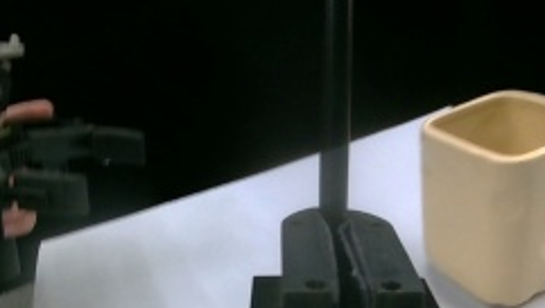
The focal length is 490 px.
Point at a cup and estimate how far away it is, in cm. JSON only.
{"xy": [509, 175], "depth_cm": 25.7}
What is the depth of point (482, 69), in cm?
109.4
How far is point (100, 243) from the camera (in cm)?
47.5
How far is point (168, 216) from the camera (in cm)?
49.4
